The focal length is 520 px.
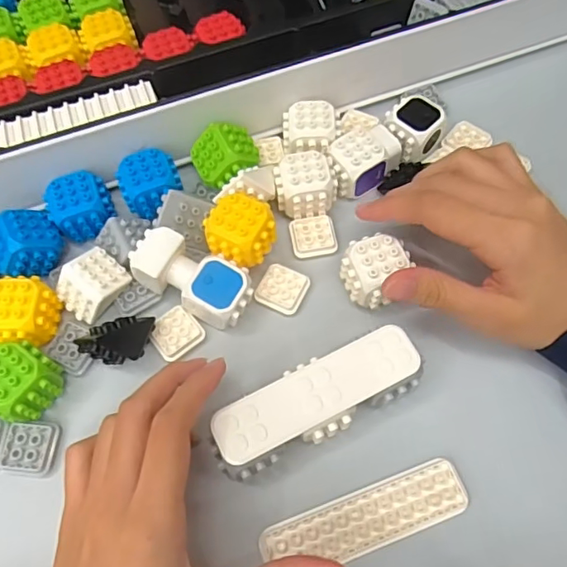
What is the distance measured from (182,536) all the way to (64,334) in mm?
145

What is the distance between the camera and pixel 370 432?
0.282m

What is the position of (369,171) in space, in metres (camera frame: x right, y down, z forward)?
(0.055, -0.072, 0.335)

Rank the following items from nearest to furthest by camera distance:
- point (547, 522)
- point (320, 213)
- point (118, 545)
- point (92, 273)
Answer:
point (118, 545) < point (547, 522) < point (92, 273) < point (320, 213)

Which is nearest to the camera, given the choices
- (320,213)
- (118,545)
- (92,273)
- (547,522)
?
(118,545)

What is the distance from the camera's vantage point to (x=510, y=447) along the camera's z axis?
0.273 meters

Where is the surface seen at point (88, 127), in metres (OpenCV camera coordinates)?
(-0.120, -0.096, 0.320)

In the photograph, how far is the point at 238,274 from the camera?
29.3 centimetres

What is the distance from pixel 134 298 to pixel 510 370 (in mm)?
222

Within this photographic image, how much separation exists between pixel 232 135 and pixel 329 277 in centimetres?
10.7

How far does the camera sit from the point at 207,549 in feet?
0.863

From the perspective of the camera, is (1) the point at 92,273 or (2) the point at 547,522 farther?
(1) the point at 92,273

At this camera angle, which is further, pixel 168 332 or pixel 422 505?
pixel 168 332

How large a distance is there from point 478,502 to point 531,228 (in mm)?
139

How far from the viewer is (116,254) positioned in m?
0.312

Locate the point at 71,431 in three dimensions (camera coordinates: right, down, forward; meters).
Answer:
(-0.117, 0.081, 0.287)

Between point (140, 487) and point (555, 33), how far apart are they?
0.412 metres

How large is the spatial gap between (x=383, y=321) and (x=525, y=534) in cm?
12.9

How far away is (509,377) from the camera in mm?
290

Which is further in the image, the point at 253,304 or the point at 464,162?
the point at 253,304

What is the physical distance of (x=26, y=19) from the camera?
14.63 inches

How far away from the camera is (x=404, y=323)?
0.304 metres

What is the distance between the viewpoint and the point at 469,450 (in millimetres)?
274
